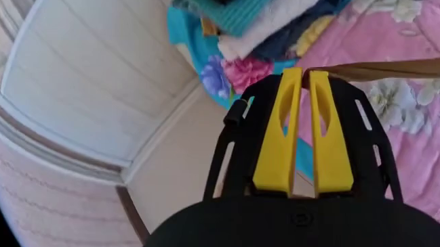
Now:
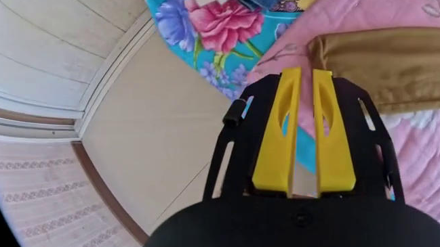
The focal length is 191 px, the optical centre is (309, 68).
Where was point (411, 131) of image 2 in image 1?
[403, 137]
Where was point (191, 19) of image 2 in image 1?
[226, 74]
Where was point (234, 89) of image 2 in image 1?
hidden
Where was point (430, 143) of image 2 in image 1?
[428, 147]
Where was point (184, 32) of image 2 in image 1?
[221, 84]
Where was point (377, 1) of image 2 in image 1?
[356, 38]
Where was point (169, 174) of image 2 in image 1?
hidden
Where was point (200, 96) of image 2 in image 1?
hidden
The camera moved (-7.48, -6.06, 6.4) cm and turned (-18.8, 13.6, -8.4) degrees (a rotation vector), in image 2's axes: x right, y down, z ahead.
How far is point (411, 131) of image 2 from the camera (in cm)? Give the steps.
Same point in image 1: (403, 137)
Lens distortion: too large to triangulate
Depth by eye ~ 23.0 cm
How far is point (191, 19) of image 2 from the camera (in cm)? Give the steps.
Same point in image 1: (226, 74)
Lens distortion: too large to triangulate
Depth by eye ~ 24.8 cm
